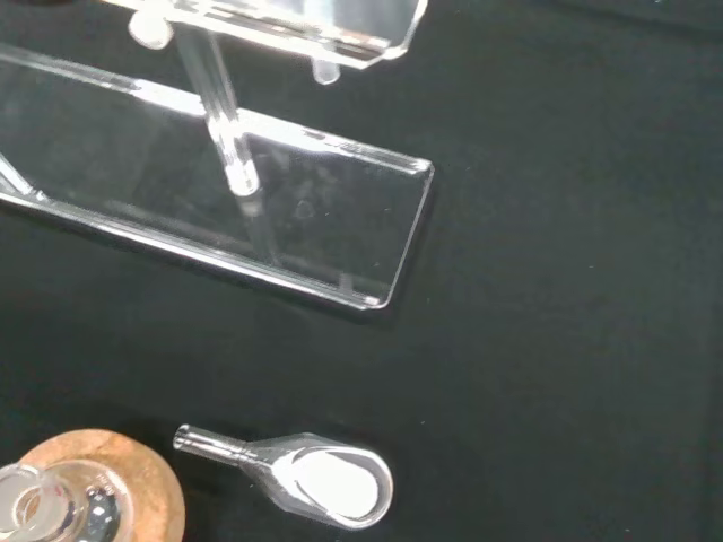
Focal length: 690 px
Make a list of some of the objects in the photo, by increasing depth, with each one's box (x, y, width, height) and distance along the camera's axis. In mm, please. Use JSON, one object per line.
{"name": "round cork ring", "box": [20, 429, 165, 113], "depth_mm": 299}
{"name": "clear glass scoop", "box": [174, 425, 219, 105], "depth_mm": 315}
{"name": "clear acrylic rack", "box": [0, 0, 434, 309], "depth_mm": 398}

